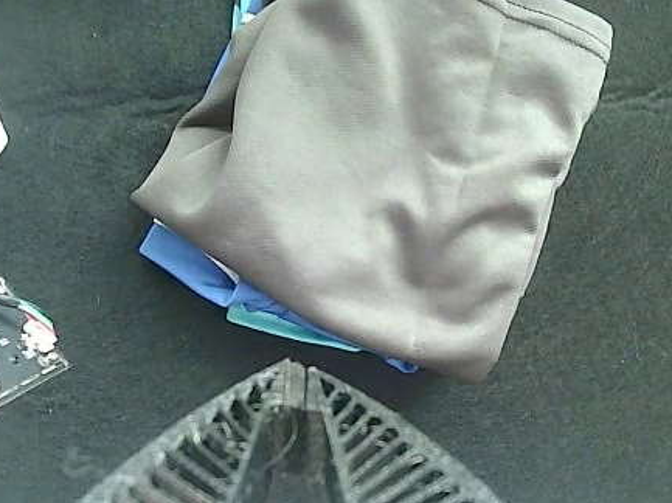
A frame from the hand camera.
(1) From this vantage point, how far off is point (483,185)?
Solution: 0.300 m
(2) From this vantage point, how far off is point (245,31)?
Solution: 0.300 m
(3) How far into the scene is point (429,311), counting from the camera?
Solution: 0.296 m
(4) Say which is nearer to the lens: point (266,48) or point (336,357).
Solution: point (266,48)
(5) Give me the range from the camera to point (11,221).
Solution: 0.295 m
